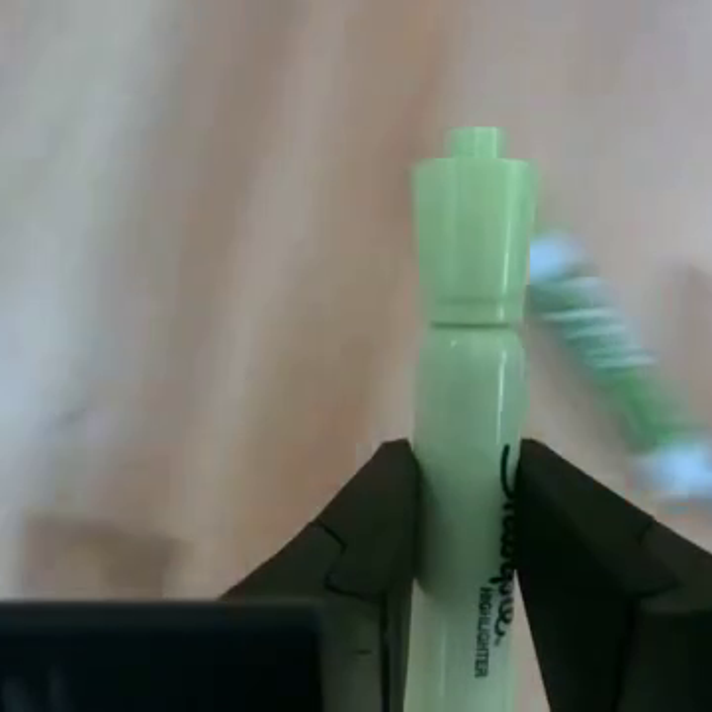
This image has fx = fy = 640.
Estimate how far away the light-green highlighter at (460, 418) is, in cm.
9.4
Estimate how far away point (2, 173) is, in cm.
15.3
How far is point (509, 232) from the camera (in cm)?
9.2
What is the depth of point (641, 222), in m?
0.21
